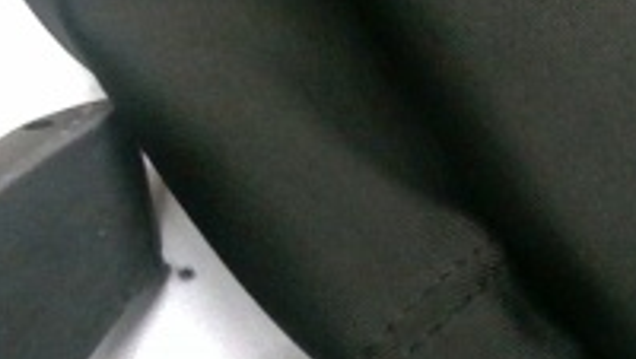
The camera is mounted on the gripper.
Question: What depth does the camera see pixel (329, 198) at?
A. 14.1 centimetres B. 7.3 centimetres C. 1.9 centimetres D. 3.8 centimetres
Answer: B.

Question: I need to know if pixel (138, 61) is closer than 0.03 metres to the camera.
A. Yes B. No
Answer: B.

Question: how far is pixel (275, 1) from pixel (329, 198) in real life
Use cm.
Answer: 2.3 centimetres

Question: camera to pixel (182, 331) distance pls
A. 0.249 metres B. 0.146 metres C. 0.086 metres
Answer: C.

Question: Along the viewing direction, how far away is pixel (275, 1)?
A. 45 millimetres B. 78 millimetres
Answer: B.

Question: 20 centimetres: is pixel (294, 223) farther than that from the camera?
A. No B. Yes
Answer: A.

